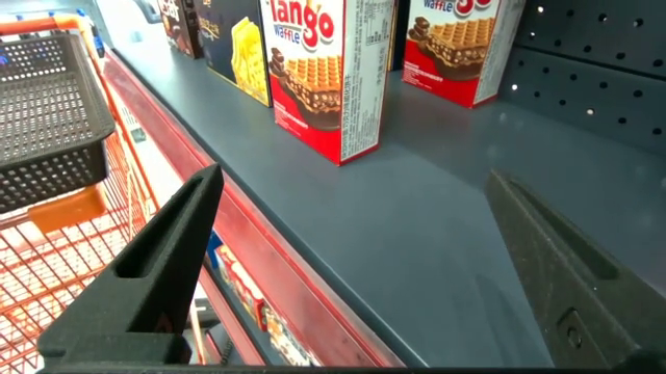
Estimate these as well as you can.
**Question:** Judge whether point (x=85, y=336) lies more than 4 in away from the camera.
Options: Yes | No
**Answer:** No

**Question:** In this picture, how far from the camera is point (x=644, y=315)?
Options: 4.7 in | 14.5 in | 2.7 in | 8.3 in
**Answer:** 2.7 in

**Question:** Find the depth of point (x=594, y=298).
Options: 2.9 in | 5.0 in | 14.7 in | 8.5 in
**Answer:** 2.9 in

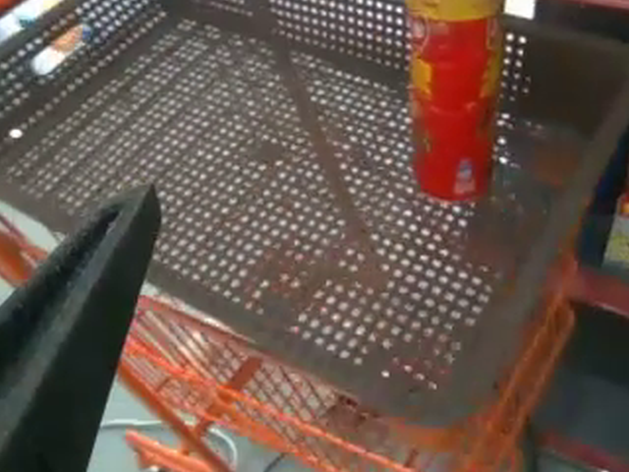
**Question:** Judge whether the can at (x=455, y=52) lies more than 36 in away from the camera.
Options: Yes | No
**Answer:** No

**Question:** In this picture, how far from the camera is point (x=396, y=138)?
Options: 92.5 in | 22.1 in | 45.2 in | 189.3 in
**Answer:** 22.1 in

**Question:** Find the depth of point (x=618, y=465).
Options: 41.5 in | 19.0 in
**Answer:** 41.5 in

